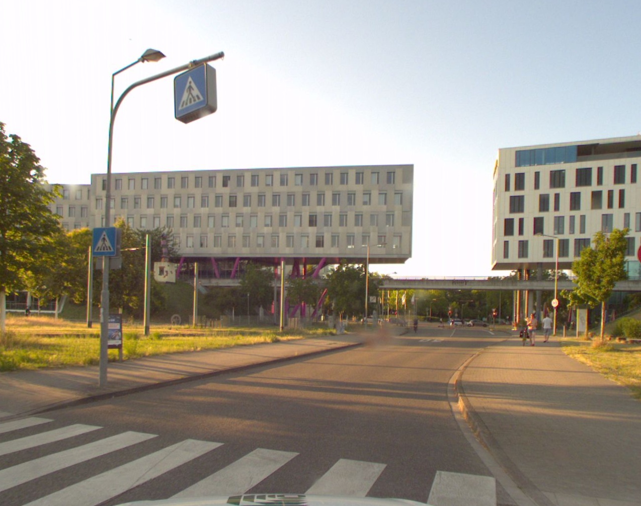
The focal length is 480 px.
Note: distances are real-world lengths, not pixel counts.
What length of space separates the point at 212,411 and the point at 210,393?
6.17ft

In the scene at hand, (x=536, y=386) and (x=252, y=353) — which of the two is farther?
(x=252, y=353)

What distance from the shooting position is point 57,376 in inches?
381

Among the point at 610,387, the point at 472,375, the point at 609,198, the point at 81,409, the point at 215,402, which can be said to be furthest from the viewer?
the point at 609,198

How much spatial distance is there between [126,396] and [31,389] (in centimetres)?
176

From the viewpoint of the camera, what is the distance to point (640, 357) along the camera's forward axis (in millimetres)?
18033

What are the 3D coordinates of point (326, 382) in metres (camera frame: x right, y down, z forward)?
(0.09, 2.96, 10.93)

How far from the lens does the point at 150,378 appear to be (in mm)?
10249

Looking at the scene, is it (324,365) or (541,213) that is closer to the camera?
(324,365)

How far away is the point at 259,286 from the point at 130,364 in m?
54.2

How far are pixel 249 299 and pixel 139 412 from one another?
2338 inches

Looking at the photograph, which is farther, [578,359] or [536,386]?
[578,359]

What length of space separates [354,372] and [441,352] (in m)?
9.47

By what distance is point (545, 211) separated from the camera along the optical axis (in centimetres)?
7917

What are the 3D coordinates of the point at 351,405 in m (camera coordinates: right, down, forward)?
(0.48, 2.54, 7.96)

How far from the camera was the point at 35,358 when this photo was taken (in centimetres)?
1228

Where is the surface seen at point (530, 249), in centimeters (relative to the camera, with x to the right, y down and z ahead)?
(3133, -5, 7912)

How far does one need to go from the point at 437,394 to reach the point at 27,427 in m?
7.10

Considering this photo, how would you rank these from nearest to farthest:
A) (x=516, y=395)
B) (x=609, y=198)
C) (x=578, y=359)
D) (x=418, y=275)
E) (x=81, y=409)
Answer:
1. (x=81, y=409)
2. (x=516, y=395)
3. (x=578, y=359)
4. (x=418, y=275)
5. (x=609, y=198)

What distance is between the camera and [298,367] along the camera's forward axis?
569 inches

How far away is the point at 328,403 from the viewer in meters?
8.19

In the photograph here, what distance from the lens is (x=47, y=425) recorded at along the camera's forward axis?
598 centimetres

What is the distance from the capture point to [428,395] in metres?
9.40
